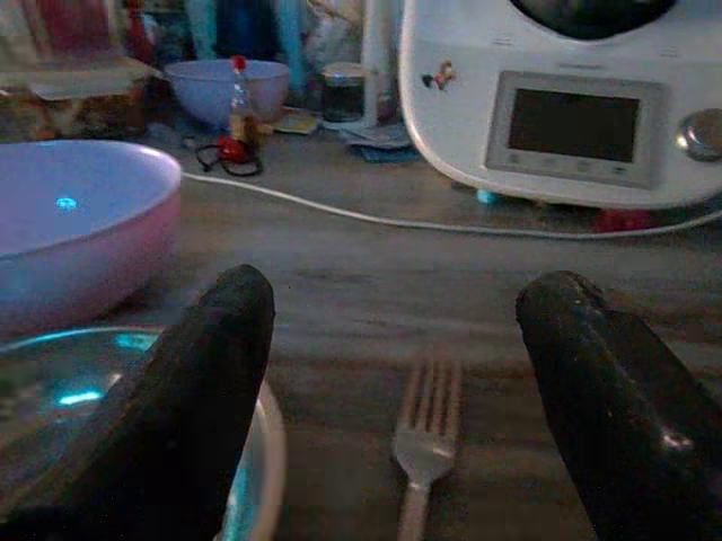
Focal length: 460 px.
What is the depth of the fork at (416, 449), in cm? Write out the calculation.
Actual size ≈ 2.4 cm
Edges: (391, 448), (458, 451)
Size in the image = sqrt((458 - 391)^2 + (451 - 448)^2) = 67 px
Distance = focal length * actual size / size in the image = 460 * 2.4 / 67 = 16.5 cm
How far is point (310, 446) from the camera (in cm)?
16.4
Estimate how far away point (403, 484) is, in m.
0.153
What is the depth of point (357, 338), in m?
0.217
